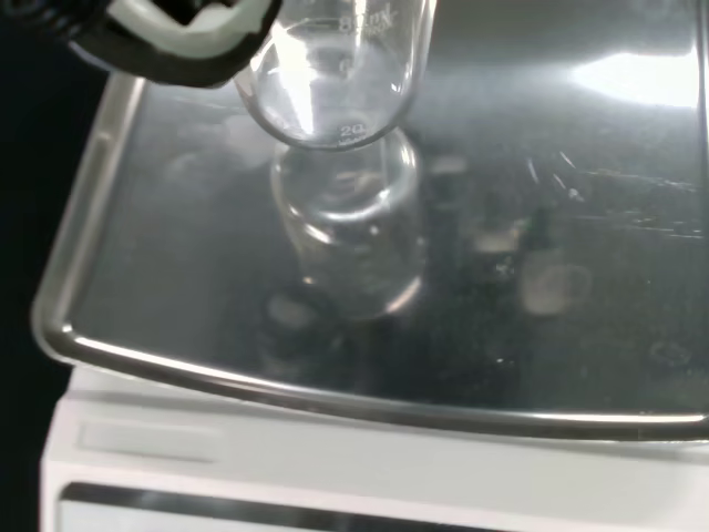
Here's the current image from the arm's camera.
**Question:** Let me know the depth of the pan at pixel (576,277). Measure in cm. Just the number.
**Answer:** 18.5

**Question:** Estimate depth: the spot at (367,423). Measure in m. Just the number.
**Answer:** 0.188

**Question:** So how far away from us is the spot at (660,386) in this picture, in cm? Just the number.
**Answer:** 17.2

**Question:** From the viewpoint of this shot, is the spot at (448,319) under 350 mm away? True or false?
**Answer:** True

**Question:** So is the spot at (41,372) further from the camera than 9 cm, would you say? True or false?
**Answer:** True

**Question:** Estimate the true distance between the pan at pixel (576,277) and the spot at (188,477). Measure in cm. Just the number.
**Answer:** 11.9

